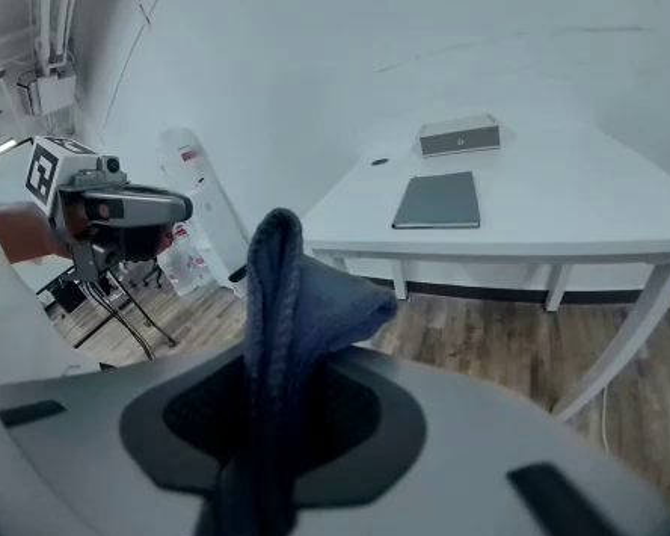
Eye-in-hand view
- Camera distance of pixel (x=97, y=77)? Report lengths in centimetres. Digits only.
= 96
- depth of pixel (x=151, y=352)
Report lengths in centimetres. Digits only.
= 122
- Is pixel (x=349, y=107) further away from the camera than pixel (x=302, y=174)? Write 1 for yes and 0 for no.
= 0
- Give me the depth of pixel (x=239, y=139). Report lengths in centimetres. Digits only.
= 99
- Depth estimate for pixel (x=180, y=52), please. Report lengths in centimetres. Digits only.
= 70
- How far from pixel (x=151, y=352) is pixel (x=180, y=52)? Report lengths in centimetres. Digits only.
= 191
